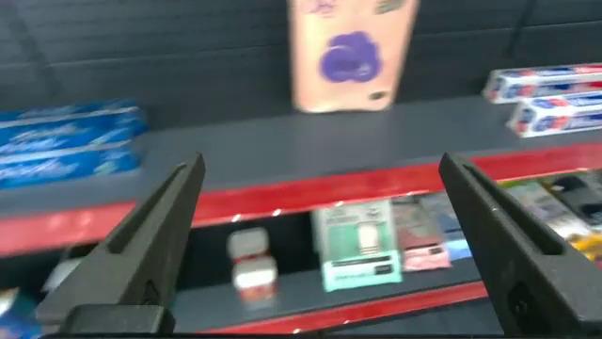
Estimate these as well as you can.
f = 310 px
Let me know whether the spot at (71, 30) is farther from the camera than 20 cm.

Yep.

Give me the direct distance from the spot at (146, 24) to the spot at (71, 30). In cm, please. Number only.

12.2

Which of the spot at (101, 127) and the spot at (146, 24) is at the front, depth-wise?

spot at (101, 127)

